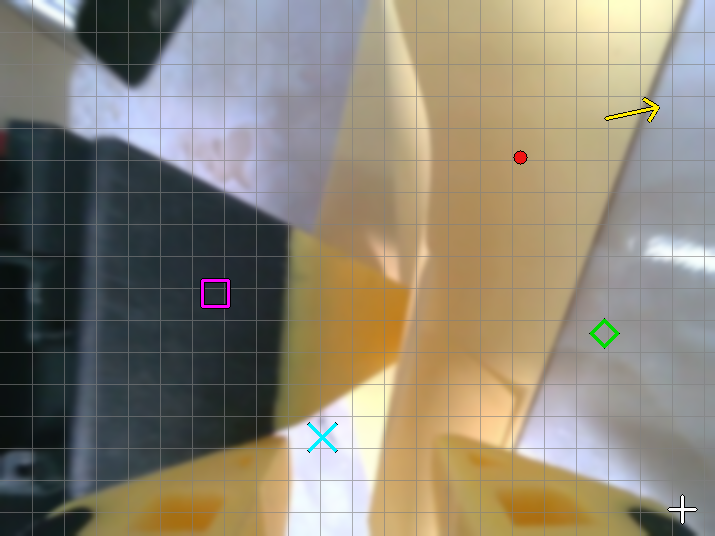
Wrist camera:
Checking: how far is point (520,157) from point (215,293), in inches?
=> 3 inches
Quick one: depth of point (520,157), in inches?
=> 5 inches
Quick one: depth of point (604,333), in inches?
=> 4 inches
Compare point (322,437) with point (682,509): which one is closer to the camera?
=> point (682,509)
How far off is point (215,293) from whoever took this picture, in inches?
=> 3 inches
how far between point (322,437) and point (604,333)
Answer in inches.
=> 4 inches
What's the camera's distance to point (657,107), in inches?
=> 4 inches
